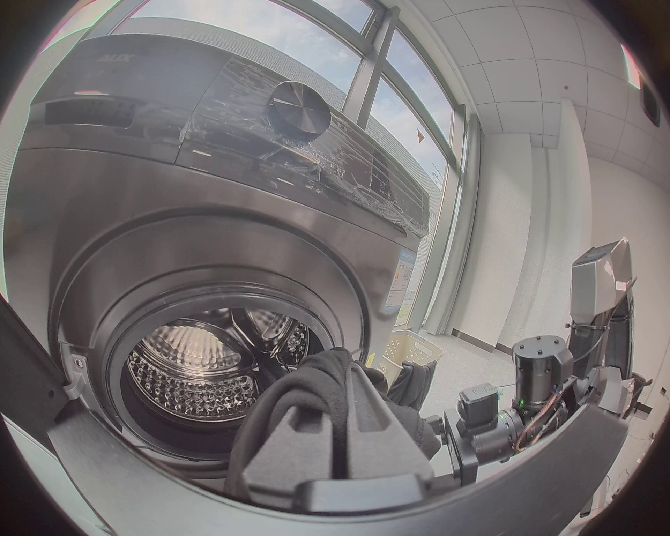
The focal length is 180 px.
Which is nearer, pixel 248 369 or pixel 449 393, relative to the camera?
pixel 248 369

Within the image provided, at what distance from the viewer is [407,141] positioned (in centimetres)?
119.5

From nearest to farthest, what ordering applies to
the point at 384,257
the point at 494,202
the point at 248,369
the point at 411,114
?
the point at 384,257 → the point at 248,369 → the point at 411,114 → the point at 494,202

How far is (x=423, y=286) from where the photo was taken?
1812 millimetres

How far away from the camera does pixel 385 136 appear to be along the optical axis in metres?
1.035

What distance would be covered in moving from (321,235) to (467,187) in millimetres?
2440

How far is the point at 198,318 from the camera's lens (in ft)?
1.230

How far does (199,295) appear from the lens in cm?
13.4

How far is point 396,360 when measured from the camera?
0.916 meters

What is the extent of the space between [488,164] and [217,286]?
2.959 metres

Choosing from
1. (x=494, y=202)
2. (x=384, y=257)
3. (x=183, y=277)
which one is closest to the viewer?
(x=183, y=277)

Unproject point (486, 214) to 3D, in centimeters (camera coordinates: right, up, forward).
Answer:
(184.7, 63.5, 174.9)

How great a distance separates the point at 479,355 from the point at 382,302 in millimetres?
2106

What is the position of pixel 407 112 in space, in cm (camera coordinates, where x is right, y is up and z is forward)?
(58.8, 125.3, 112.9)

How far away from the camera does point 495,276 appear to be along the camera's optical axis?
1.646 metres

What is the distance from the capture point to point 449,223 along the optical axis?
5.680 feet

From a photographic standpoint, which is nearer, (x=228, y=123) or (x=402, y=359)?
(x=228, y=123)

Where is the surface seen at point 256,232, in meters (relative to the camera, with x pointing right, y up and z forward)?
(-0.071, 0.031, 0.154)

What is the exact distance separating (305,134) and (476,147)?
2.783 m

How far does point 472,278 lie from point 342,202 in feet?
7.619

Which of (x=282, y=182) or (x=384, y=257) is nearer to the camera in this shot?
(x=282, y=182)

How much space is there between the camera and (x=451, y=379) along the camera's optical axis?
1051mm

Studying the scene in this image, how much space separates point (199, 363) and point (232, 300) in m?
0.420
